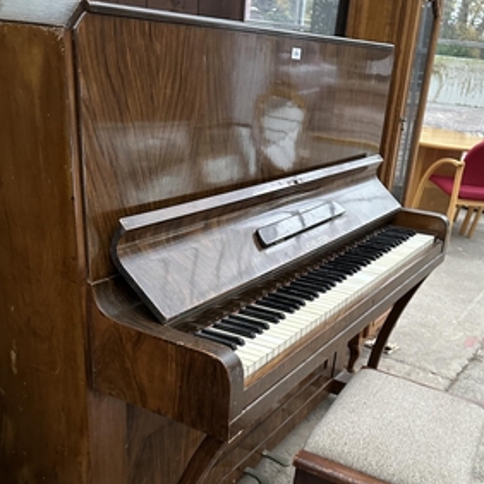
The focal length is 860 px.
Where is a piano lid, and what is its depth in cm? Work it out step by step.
Location: (246, 235)
Edge pixels: (122, 273), (387, 191)
Size in pixels = sqrt((387 - 122)^2 + (273 - 191)^2) = 277 px
True size ≈ 77.5 cm
Distance = focal length * true size / size in pixels = 860 * 77.5 / 277 = 240.6 cm
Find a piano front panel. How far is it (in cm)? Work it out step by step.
Location: (213, 112)
Edge pixels: (83, 136), (388, 78)
Size in pixels = sqrt((388 - 83)^2 + (136 - 78)^2) = 310 px
True size ≈ 80.6 cm
Distance = focal length * true size / size in pixels = 860 * 80.6 / 310 = 223.6 cm
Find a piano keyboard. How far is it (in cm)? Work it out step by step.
Location: (313, 297)
Edge pixels: (230, 347), (431, 235)
Size in pixels = sqrt((431 - 230)^2 + (347 - 235)^2) = 230 px
True size ≈ 65.9 cm
Distance = focal length * true size / size in pixels = 860 * 65.9 / 230 = 246.4 cm
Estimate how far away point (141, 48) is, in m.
1.99
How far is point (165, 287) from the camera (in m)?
2.15
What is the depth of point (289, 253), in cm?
260.4
